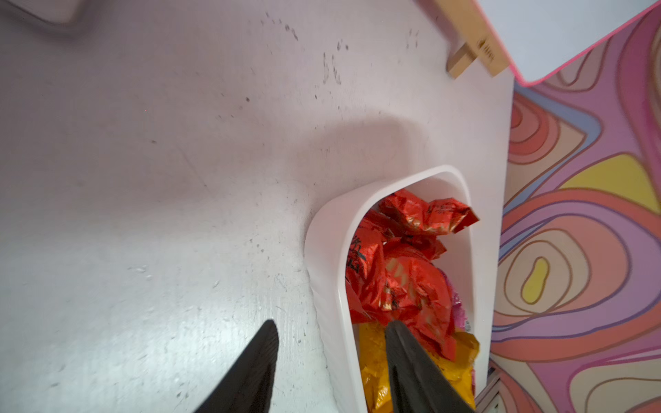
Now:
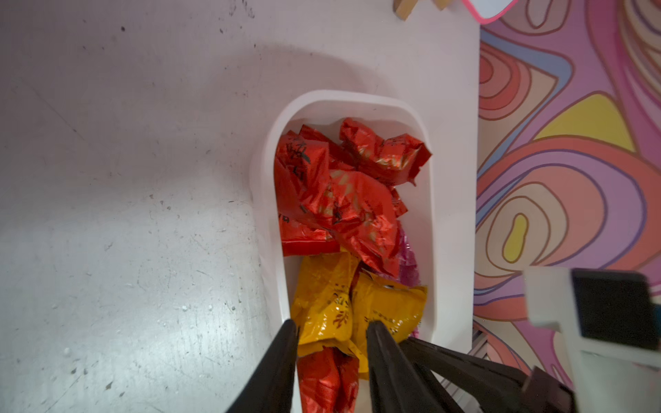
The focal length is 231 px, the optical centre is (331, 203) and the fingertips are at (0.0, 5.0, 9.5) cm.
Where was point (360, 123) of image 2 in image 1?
[409, 191]
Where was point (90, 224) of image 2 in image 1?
[205, 265]
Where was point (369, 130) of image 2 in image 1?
[417, 198]
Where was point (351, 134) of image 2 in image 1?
[399, 204]
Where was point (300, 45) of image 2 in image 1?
[372, 105]
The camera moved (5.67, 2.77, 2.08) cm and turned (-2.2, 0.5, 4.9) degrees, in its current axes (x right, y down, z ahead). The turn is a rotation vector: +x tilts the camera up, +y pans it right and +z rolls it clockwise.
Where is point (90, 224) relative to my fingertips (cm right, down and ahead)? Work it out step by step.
Same point in image 1: (205, 265)
Lens distortion: small
Corrected for the turn = (205, 265) rotated by (2.2, -0.5, -4.9) degrees = (209, 266)
Disparity in x = 209 - 90 = 119 px
Pixels from centre = 209 - 331 = -122 px
Depth = (focal length * move right - pixels from centre * move ahead) / disparity = (231 * 5.67 - (-122) * 2.08) / 119 = (1309.77 - (-253.76)) / 119 = 1563.53 / 119 = 13.1 cm
Right of the camera = (x - centre x) * depth / focal length = (90 - 331) * 13.1 / 231 = -13.7 cm
Down from the camera = (y - centre y) * depth / focal length = (224 - 203) * 13.1 / 231 = 1.2 cm
Offset = (right, down, depth) - fingertips = (-13.7, 1.2, 13.1) - (0.0, 5.0, 9.5) = (-13.7, -3.8, 3.6) cm
Between the fingers? no
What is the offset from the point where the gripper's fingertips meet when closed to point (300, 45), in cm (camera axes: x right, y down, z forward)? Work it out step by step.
Same point in image 1: (372, 105)
Lens distortion: small
Corrected for the turn = (372, 105) rotated by (2.2, -0.5, -4.9) degrees = (362, 91)
Disparity in x = 362 - 300 = 62 px
Pixels from centre = 362 - 331 = 31 px
Depth = (focal length * move right - pixels from centre * move ahead) / disparity = (231 * 5.67 - 31 * 2.08) / 62 = (1309.77 - 64.48) / 62 = 1245.29 / 62 = 20.1 cm
Right of the camera ≈ -2.7 cm
Down from the camera ≈ -12.8 cm
Offset = (right, down, depth) - fingertips = (-2.7, -12.8, 20.1) - (0.0, 5.0, 9.5) = (-2.7, -17.8, 10.6) cm
Between the fingers? no
